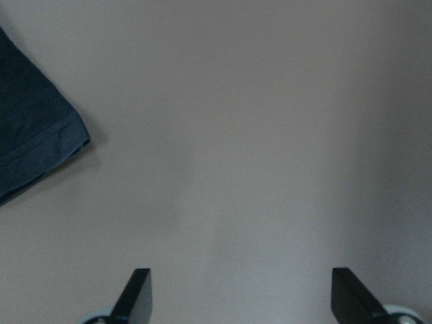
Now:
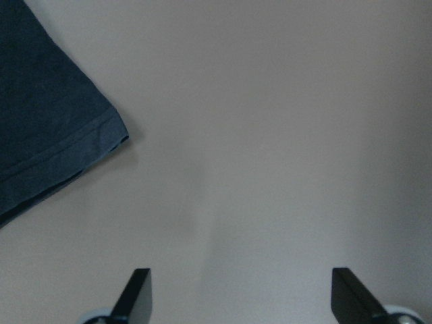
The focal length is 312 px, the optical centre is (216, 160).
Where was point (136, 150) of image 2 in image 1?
[99, 153]
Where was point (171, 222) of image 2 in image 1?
[133, 223]
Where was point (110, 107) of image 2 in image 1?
[71, 111]
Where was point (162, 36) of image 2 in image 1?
[126, 39]
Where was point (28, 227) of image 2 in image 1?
out of view
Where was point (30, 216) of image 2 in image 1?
out of view
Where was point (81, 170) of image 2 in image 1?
[42, 174]
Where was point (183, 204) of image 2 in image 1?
[146, 205]
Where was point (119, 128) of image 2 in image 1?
[81, 132]
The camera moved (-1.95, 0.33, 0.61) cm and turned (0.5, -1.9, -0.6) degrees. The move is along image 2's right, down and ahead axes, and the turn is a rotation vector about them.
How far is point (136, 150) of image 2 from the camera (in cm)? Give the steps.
In image 1: (99, 153)
Lens distortion: small
Corrected for the turn = (99, 153) rotated by (-0.5, 1.9, 0.6) degrees = (111, 155)
Disparity in x = 111 - 136 = -25 px
Pixels from centre = 111 - 216 = -105 px
Depth = (focal length * move right - pixels from centre * move ahead) / disparity = (312 * (-1.95) - (-105) * 0.61) / (-25) = (-608.4 - (-64.05)) / (-25) = -544.35 / (-25) = 21.8 cm
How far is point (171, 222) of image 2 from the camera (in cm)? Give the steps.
In image 1: (133, 223)
Lens distortion: small
Corrected for the turn = (133, 223) rotated by (-0.5, 1.9, 0.6) degrees = (143, 224)
Disparity in x = 143 - 171 = -28 px
Pixels from centre = 143 - 216 = -73 px
Depth = (focal length * move right - pixels from centre * move ahead) / disparity = (312 * (-1.95) - (-73) * 0.61) / (-28) = (-608.4 - (-44.53)) / (-28) = -563.87 / (-28) = 20.1 cm
